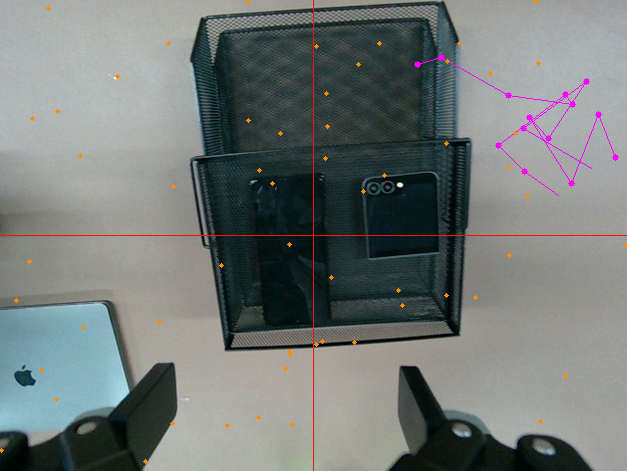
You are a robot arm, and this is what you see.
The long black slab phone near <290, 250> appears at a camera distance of thirty-eight centimetres.
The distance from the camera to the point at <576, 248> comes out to fifty-two centimetres.
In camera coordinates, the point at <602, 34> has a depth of forty-five centimetres.
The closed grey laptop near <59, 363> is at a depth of fifty-seven centimetres.
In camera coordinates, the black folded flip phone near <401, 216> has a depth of thirty-six centimetres.
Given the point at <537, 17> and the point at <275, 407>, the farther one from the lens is the point at <275, 407>.
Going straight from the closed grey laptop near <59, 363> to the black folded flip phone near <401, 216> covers fifty-five centimetres.
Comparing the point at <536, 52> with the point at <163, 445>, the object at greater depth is the point at <163, 445>.
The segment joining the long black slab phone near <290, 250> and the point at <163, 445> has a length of forty-seven centimetres.
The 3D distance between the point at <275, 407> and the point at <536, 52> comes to sixty-one centimetres.
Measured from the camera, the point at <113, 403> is fifty-nine centimetres away.
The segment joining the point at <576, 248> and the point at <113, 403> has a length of seventy-two centimetres.
